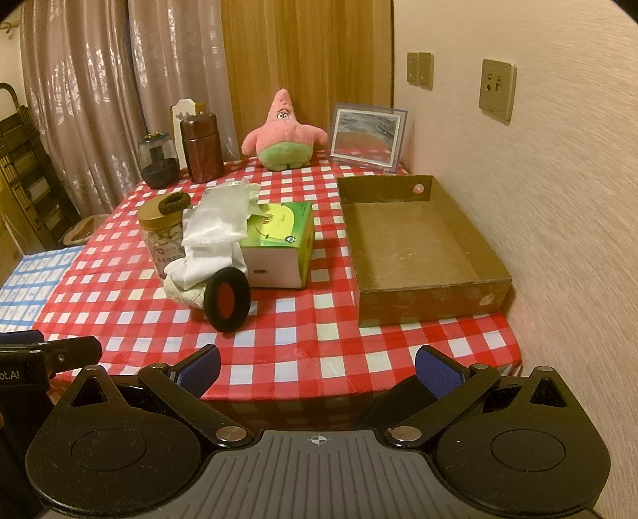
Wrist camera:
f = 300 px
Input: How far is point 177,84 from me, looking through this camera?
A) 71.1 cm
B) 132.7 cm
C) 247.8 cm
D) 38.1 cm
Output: B)
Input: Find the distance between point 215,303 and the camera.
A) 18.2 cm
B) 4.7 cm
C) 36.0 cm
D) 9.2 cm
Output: C)
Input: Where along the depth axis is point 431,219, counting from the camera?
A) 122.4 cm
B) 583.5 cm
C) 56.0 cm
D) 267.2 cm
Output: C)
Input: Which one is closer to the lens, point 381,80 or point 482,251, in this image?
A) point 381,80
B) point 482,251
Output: B)
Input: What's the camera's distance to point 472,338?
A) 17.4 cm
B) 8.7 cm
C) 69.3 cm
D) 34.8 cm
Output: D)
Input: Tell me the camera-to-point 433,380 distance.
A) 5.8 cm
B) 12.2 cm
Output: B)
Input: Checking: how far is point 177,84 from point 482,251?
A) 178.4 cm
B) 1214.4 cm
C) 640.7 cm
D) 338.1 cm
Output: A)
